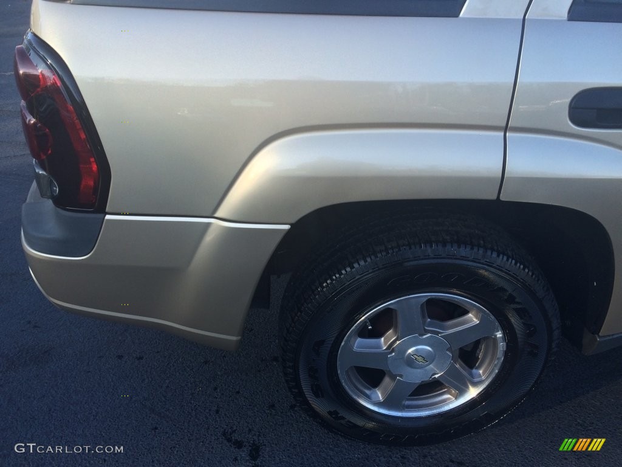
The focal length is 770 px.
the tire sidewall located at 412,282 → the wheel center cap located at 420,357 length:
0.3 m
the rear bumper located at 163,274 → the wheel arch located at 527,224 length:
1.0 m
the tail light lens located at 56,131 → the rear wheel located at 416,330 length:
1.1 m
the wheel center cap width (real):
0.2 m
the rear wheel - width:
0.8 m
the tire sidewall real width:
0.7 m
